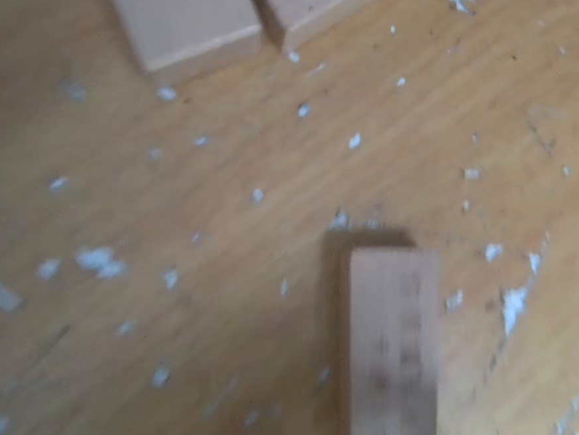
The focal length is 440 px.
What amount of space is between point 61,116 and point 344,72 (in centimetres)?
7.1

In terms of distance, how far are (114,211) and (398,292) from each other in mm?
73

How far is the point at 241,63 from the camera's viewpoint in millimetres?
119

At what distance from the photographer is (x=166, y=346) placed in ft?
0.376

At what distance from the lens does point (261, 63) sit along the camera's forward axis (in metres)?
0.120

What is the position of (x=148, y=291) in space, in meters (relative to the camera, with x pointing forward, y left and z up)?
(0.114, 0.034, -0.018)

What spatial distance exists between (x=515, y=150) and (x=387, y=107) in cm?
4.2

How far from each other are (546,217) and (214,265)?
0.099 m

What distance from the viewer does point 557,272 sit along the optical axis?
0.128 meters

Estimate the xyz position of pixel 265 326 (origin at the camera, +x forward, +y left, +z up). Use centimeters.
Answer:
(11.7, 0.6, -2.7)

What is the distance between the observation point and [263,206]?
118 mm

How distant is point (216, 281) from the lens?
4.58 inches

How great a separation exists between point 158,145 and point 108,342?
4.7cm

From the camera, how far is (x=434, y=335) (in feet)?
0.358

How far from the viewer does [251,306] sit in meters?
0.117

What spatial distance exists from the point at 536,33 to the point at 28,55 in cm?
13.6

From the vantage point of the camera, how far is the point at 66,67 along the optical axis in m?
0.114

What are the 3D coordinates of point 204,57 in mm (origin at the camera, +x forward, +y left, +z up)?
(109, 19, 35)
